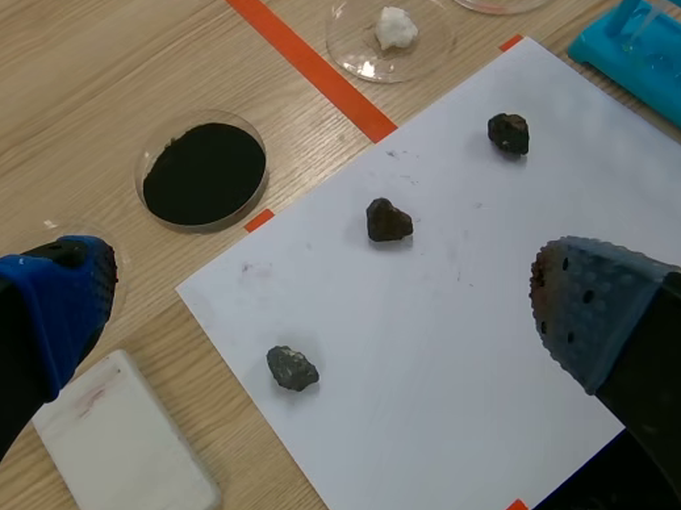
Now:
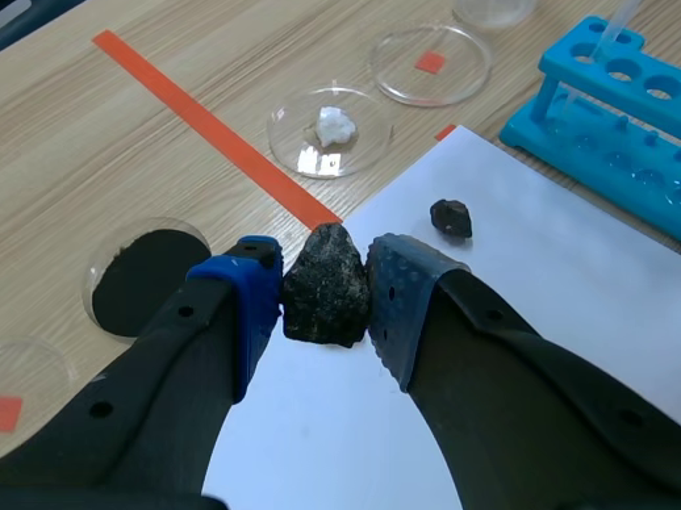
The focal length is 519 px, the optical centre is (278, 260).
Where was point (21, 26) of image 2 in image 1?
out of view
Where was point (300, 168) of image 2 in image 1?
[357, 71]
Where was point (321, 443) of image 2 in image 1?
[363, 336]
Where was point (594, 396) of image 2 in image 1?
on the gripper
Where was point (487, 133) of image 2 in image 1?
[554, 46]
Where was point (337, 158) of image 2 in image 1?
[395, 62]
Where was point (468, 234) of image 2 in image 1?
[524, 151]
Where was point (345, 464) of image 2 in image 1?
[384, 357]
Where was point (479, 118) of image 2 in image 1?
[548, 30]
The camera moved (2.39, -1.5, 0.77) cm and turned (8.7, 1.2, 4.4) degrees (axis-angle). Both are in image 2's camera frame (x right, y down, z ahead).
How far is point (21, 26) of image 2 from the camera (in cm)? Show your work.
Same point in image 1: out of view, so can't triangulate
Depth ≈ 107.7 cm
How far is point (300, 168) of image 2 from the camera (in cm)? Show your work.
Same point in image 1: (357, 71)
Lens distortion: small
Corrected for the turn = (357, 71) rotated by (-8.7, -1.2, -4.4) degrees = (332, 152)
Disparity in x = 332 - 300 = 32 px
Pixels from centre = 332 - 278 = 54 px
Depth = (focal length · move right - pixels from centre · move ahead) / disparity = (519 · 2.39 - 54 · 0.77) / 32 = (1240.41 - 41.58) / 32 = 1198.83 / 32 = 37.5 cm
